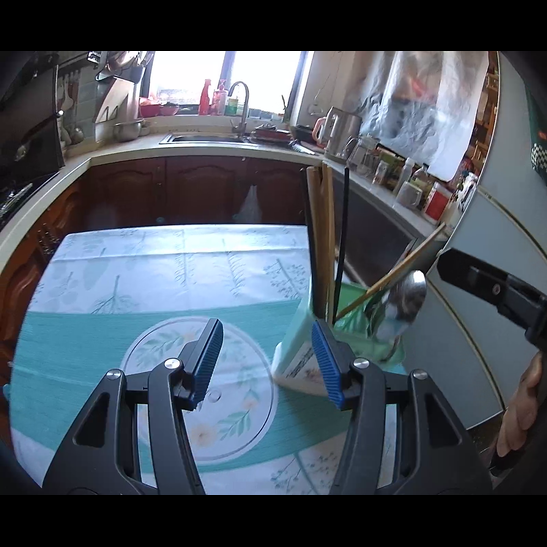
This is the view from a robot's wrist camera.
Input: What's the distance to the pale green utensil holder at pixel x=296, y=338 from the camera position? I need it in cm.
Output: 18
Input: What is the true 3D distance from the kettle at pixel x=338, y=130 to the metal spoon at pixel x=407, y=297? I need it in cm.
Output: 108
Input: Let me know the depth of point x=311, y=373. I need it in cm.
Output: 19
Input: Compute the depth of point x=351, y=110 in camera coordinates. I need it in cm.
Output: 101
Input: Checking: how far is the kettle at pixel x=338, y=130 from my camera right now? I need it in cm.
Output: 88
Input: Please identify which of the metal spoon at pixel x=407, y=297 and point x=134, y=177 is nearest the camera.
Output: metal spoon at pixel x=407, y=297
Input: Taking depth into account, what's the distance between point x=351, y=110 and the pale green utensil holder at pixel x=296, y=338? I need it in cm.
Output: 145
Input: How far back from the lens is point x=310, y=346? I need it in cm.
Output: 17
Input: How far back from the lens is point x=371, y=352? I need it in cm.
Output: 15
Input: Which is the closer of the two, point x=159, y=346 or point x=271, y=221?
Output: point x=159, y=346
